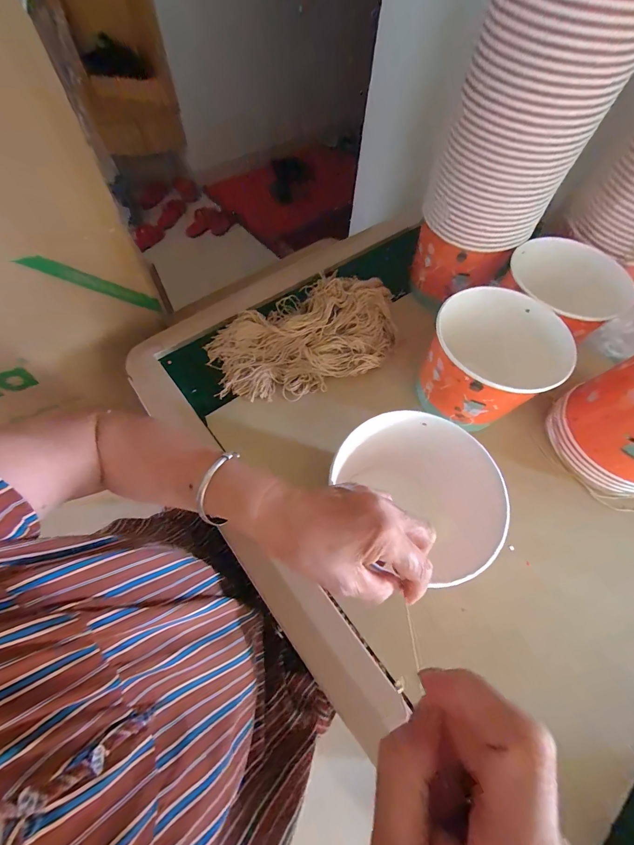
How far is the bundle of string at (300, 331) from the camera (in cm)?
52.0
